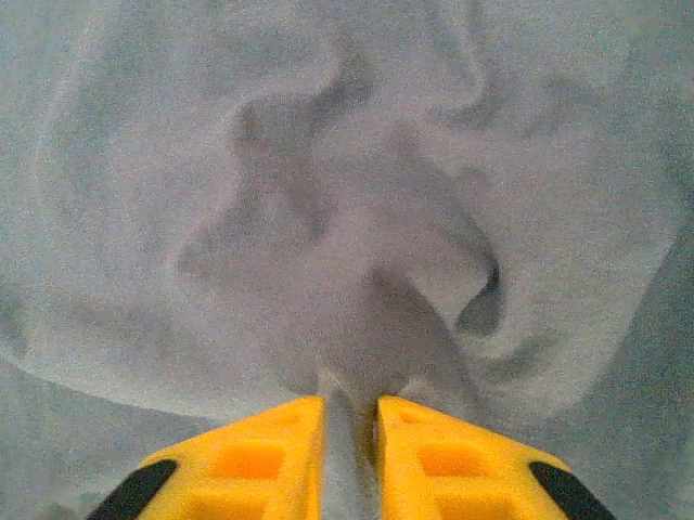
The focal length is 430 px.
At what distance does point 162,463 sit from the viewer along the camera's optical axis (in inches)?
2.51

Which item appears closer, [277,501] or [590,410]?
[277,501]

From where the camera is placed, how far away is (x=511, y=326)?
0.351 ft

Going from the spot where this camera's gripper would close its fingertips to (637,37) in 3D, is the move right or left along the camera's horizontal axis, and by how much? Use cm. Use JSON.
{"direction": "right", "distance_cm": 7.5}

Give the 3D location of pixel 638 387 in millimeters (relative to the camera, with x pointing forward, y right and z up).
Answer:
(104, 71, -33)

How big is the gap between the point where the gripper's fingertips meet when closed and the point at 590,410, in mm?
61

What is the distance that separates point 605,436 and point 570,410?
11mm

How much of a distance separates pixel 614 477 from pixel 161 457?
0.109 metres

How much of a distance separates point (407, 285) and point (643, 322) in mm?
59

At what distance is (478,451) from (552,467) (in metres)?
0.011

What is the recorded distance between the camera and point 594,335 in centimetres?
10.5

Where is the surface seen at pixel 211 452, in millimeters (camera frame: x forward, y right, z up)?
(68, -22, -31)

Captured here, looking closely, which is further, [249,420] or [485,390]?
[485,390]

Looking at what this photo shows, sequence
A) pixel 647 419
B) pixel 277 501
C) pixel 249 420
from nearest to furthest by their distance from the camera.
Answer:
pixel 277 501
pixel 249 420
pixel 647 419

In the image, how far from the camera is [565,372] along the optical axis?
106mm

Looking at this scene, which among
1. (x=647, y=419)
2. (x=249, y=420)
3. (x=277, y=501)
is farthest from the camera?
(x=647, y=419)

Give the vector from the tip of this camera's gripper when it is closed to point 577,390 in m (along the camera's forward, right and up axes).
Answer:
(0.012, 0.056, 0.002)

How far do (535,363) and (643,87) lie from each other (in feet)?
0.255

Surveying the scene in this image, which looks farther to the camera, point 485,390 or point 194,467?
point 485,390

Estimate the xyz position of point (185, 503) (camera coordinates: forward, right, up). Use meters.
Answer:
(0.056, -0.022, -0.033)

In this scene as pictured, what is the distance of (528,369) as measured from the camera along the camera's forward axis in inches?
4.24

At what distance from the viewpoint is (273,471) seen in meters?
0.073

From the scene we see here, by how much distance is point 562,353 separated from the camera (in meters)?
0.106

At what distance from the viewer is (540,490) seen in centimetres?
5.7

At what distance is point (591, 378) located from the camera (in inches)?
4.13
